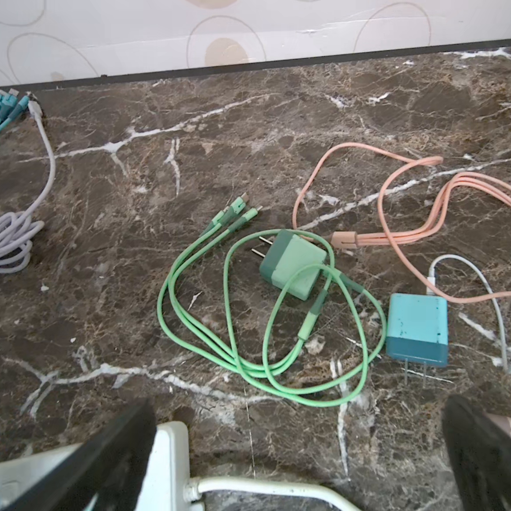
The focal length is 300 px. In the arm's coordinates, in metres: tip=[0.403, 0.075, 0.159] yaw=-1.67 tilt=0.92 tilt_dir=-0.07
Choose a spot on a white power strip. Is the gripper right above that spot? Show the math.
White power strip: pixel (3, 480)
Spot straight below the gripper: (303, 403)
Gap right in the image ≈ -0.187 m
Gap up in the image ≈ -0.039 m
Image right, in the arm's axes = (cos(yaw), sin(yaw)) = (cos(-1.67), sin(-1.67)) = (-0.099, -0.995)
Image up, in the arm's axes = (-sin(yaw), cos(yaw)) = (0.995, -0.099)
Move = gap right * image right + gap up * image up = -0.187 * (-0.099, -0.995) + (-0.039) * (0.995, -0.099) = (-0.020, 0.190) m
Target = tip + move = (0.403, 0.075) + (-0.020, 0.190) = (0.383, 0.265) m
Length of the move = sqrt((-0.020)^2 + 0.190^2) = 0.191 m
Lined up (within 0.02 m)? 0.191 >= 0.02, so no
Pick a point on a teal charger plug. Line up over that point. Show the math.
Teal charger plug: pixel (418, 326)
Spot straight below the gripper: (303, 403)
Gap right in the image ≈ 0.084 m
Gap up in the image ≈ 0.047 m
Image right, in the arm's axes = (cos(yaw), sin(yaw)) = (cos(-1.67), sin(-1.67)) = (-0.099, -0.995)
Image up, in the arm's axes = (-sin(yaw), cos(yaw)) = (0.995, -0.099)
Move = gap right * image right + gap up * image up = 0.084 * (-0.099, -0.995) + 0.047 * (0.995, -0.099) = (0.038, -0.088) m
Target = tip + move = (0.403, 0.075) + (0.038, -0.088) = (0.441, -0.013) m
Length of the move = sqrt(0.038^2 + (-0.088)^2) = 0.096 m
Lined up to begin with (within 0.02 m)? 0.096 >= 0.02, so no
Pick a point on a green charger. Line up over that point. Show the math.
Green charger: pixel (294, 252)
Spot straight below the gripper: (303, 403)
Gap right in the image ≈ -0.005 m
Gap up in the image ≈ 0.104 m
Image right, in the arm's axes = (cos(yaw), sin(yaw)) = (cos(-1.67), sin(-1.67)) = (-0.099, -0.995)
Image up, in the arm's axes = (-sin(yaw), cos(yaw)) = (0.995, -0.099)
Move = gap right * image right + gap up * image up = -0.005 * (-0.099, -0.995) + 0.104 * (0.995, -0.099) = (0.104, -0.005) m
Target = tip + move = (0.403, 0.075) + (0.104, -0.005) = (0.507, 0.070) m
Length of the move = sqrt(0.104^2 + (-0.005)^2) = 0.104 m
Lined up to begin with (within 0.02 m)? 0.104 >= 0.02, so no
